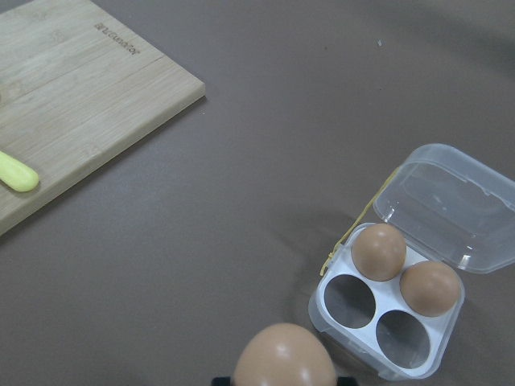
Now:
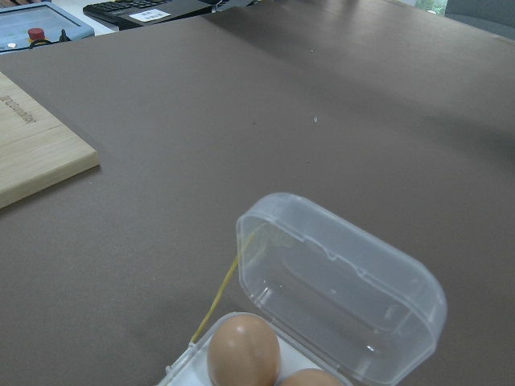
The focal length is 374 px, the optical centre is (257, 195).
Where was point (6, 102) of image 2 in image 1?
[102, 31]
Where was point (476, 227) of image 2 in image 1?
out of view
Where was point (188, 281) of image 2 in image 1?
[308, 198]
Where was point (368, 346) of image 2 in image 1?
[467, 246]
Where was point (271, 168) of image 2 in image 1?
[351, 96]
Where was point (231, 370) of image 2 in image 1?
[377, 263]
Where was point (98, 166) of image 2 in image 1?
[204, 96]
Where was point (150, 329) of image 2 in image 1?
[291, 235]
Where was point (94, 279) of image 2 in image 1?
[237, 198]
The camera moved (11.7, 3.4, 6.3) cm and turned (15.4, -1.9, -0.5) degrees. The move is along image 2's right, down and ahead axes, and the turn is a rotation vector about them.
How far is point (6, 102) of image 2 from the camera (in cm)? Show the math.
In image 1: (102, 31)
Lens distortion: small
Corrected for the turn = (102, 31) rotated by (-15.4, 1.9, 0.5) degrees = (128, 141)
Shift in x = 128 − 6 = 122 px
Pixels from centre = 128 − 257 = -129 px
Depth = (focal length × move right − pixels from centre × move ahead) ÷ shift = (374 × 11.7 − (-129) × 6.3) ÷ 122 = (4375.8 − (-812.7)) ÷ 122 = 5188.5 ÷ 122 = 42.5 cm
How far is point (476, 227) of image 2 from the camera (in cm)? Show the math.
In image 1: out of view, so can't triangulate
Depth by eye ≈ 38.2 cm
